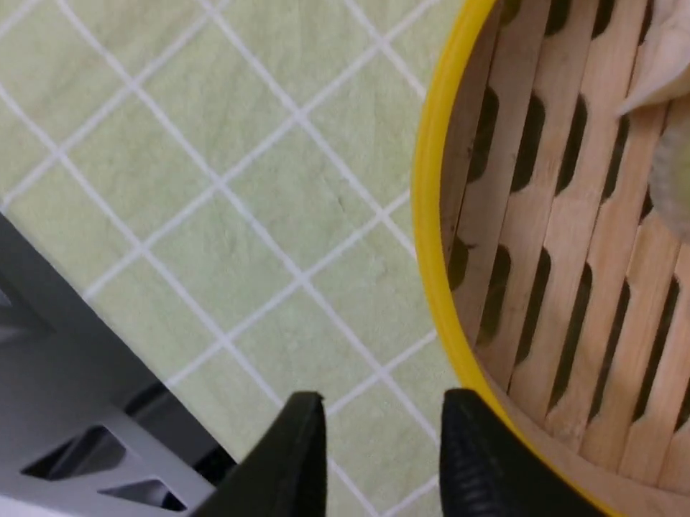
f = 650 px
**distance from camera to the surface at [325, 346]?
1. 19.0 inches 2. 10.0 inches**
2

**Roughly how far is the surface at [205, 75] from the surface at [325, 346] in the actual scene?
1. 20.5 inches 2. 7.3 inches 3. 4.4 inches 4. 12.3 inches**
3

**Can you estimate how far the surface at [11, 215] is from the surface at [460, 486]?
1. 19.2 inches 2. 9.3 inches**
2

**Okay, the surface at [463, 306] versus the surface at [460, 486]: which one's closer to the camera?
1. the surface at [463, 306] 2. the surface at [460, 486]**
2

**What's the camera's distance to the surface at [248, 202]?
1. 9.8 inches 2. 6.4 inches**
1

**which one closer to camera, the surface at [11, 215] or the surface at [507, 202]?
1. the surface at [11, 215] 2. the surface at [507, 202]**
2

